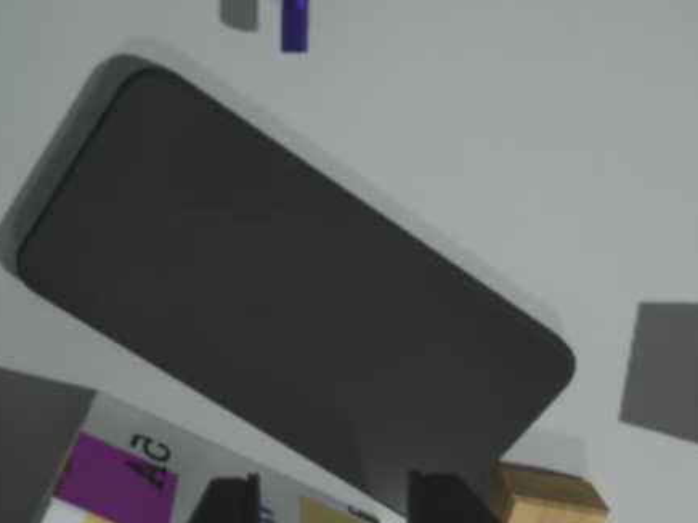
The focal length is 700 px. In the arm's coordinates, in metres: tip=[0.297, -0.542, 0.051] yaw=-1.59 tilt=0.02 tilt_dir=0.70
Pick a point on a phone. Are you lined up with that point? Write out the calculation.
Phone: pixel (286, 295)
Going straight down, the gripper lands at: (306, 294)
Gap right in the image ≈ -0.006 m
Gap up in the image ≈ -0.001 m
Image right, in the arm's axes = (cos(yaw), sin(yaw)) = (cos(-1.59), sin(-1.59)) = (-0.019, -1.000)
Image up, in the arm's axes = (-sin(yaw), cos(yaw)) = (1.000, -0.019)
Move = gap right × image right + gap up × image up = -0.006 × (-0.019, -1.000) + (-0.001) × (1.000, -0.019) = (-0.001, 0.006) m
Goal = tip + move = (0.297, -0.542) + (-0.001, 0.006) = (0.296, -0.536) m
Distance to move = √((-0.001)² + 0.006²) = 0.006 m
Lined up (within 0.02 m)? 0.006 < 0.02, so yes
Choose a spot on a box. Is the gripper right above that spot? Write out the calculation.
Box: pixel (150, 502)
Going straight down, the gripper lands at: (306, 294)
Gap right in the image ≈ -0.040 m
Gap up in the image ≈ -0.044 m
Image right, in the arm's axes = (cos(yaw), sin(yaw)) = (cos(-1.59), sin(-1.59)) = (-0.019, -1.000)
Image up, in the arm's axes = (-sin(yaw), cos(yaw)) = (1.000, -0.019)
Move = gap right × image right + gap up × image up = -0.040 × (-0.019, -1.000) + (-0.044) × (1.000, -0.019) = (-0.043, 0.041) m
Goal = tip + move = (0.297, -0.542) + (-0.043, 0.041) = (0.254, -0.501) m
Distance to move = √((-0.043)² + 0.041²) = 0.059 m
Lined up (within 0.02 m)? 0.059 ≥ 0.02, so no
